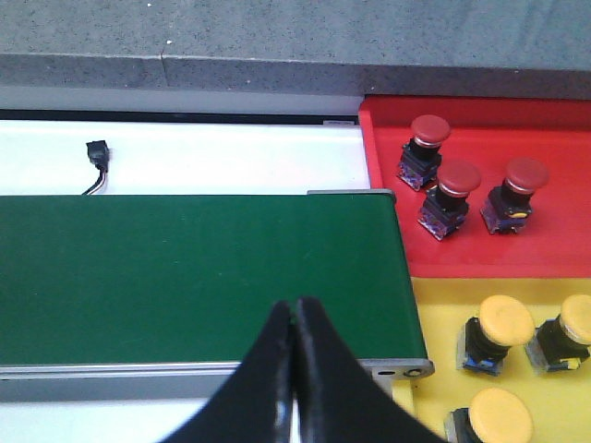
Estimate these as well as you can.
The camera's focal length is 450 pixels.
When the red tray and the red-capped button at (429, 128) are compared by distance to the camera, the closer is the red-capped button.
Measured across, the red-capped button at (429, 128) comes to 36 mm.
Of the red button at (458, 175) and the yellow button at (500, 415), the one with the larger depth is the red button.
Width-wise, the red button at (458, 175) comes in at 36 mm.
